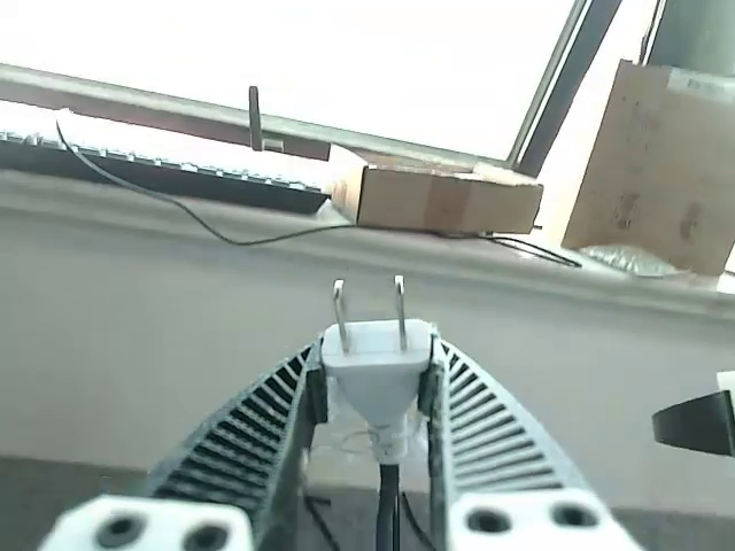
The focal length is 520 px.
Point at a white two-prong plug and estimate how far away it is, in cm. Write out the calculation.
Pixel: (379, 358)
Edges: (322, 355), (419, 376)
Span in the image = sqrt((419 - 322)^2 + (376 - 355)^2) = 99 px
True span ≈ 2.5 cm
Distance = focal length * true span / span in the image = 520 * 2.5 / 99 = 13.1 cm
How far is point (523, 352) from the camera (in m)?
0.53
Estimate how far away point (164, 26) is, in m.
0.66
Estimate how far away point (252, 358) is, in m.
0.50
